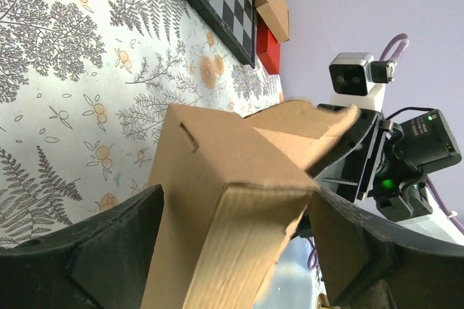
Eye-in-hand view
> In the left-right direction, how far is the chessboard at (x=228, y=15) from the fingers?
1.9 cm left.
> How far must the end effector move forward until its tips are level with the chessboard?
About 35.2 cm.
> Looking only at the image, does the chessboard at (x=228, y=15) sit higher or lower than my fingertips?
Higher.
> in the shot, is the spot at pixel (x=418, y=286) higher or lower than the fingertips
Lower.
